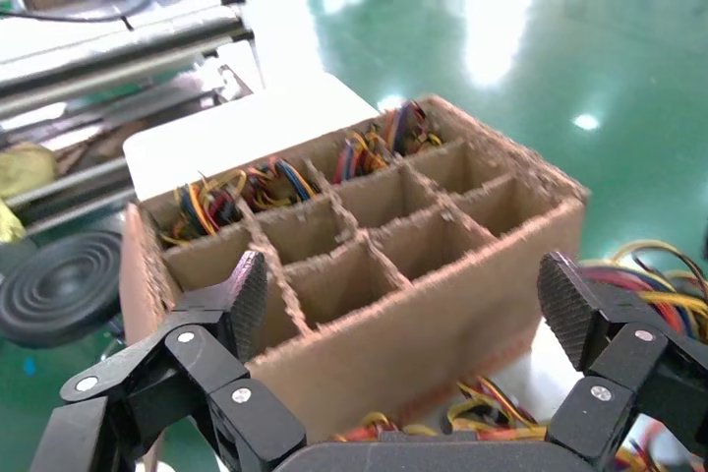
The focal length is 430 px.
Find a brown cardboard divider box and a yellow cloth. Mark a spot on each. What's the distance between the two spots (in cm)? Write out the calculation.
Brown cardboard divider box: at (371, 349), depth ~ 35.2 cm
Yellow cloth: at (15, 171), depth ~ 145.2 cm
Difference across the image ~ 126.4 cm
Depth difference = 145.2 - 35.2 = 110.0 cm
Total distance = sqrt(difference across the image**2 + depth difference**2) = sqrt(126.4**2 + 110.0**2) = 167.6 cm
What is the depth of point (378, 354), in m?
0.359
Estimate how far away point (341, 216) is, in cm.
46.2
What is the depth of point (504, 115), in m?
2.148
